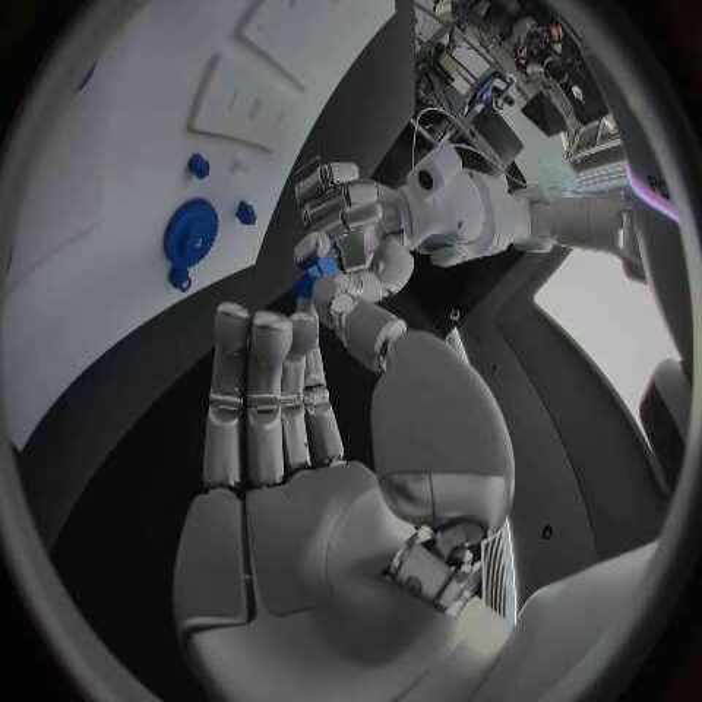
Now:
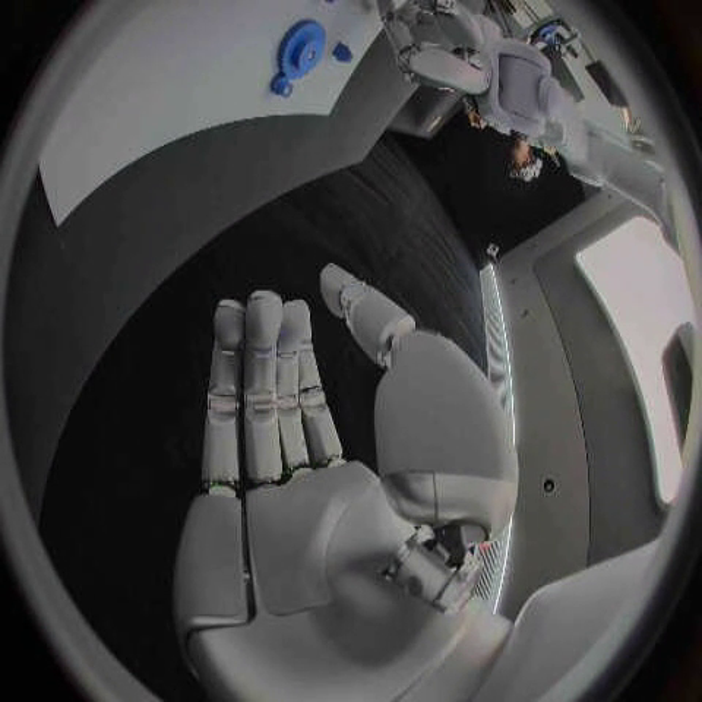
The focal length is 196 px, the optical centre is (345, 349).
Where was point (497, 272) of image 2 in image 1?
[462, 335]
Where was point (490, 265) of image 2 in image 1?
[455, 329]
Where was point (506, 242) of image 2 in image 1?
[466, 304]
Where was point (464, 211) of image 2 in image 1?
[423, 286]
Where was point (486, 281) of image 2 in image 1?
[452, 347]
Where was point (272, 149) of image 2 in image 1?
[197, 319]
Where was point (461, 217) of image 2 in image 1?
[421, 292]
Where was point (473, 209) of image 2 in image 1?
[431, 283]
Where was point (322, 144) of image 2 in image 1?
[256, 286]
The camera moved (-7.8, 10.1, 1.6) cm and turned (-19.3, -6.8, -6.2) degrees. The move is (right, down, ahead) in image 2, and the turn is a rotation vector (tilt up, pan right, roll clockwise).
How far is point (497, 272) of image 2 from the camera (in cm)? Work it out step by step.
Match in image 1: (462, 335)
Lens distortion: too large to triangulate
Estimated depth ≈ 240.6 cm
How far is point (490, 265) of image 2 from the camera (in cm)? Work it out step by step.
Match in image 1: (455, 329)
Lens distortion: too large to triangulate
Estimated depth ≈ 255.0 cm
